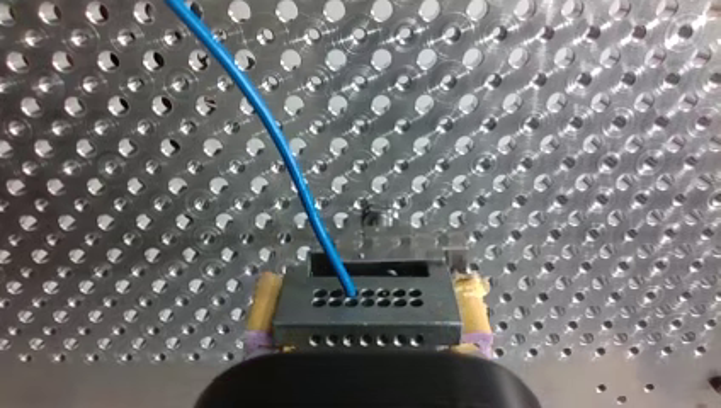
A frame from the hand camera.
What is the distance between the spot at [369, 160] and the spot at [371, 135], measured point to point in cm? Number only.
1.3

Between the spot at [667, 143] and the spot at [497, 271], how far is it in cm? Number only.
10.1

Let me know the depth of the spot at [371, 135]. Measure in cm. Number only.
24.2

What's the camera depth reading for the spot at [497, 271] in cm? Number only.
27.7

Give the depth of the spot at [198, 264] relative to the camera. Measure in cm. Number only.
27.5

Where along the depth axis is the spot at [527, 274], counting from the camera in cm? Number only.
27.8

